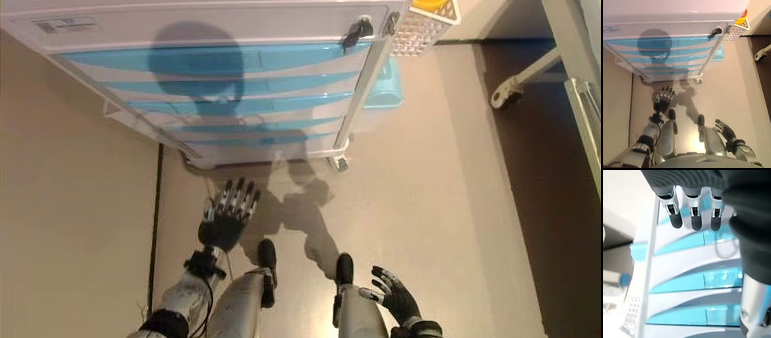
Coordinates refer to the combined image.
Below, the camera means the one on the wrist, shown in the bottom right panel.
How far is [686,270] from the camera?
0.289 meters

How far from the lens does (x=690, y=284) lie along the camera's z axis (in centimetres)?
26.6

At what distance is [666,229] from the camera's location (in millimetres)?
387

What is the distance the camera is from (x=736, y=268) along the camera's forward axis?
0.228m

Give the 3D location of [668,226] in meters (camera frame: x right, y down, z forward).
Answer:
(-0.050, -0.075, 0.384)

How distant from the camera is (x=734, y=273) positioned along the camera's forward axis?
226 mm

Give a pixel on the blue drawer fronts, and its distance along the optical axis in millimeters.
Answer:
(721, 278), 235 millimeters

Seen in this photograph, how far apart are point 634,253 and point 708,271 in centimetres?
37.4

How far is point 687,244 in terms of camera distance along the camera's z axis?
1.035 feet

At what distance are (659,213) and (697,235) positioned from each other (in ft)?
0.641

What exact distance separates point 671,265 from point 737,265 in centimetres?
15.7

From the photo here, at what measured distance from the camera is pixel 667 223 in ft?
1.298

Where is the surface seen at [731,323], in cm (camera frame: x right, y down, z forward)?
(7.1, 11.0, 19.6)

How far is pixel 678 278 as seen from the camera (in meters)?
0.291
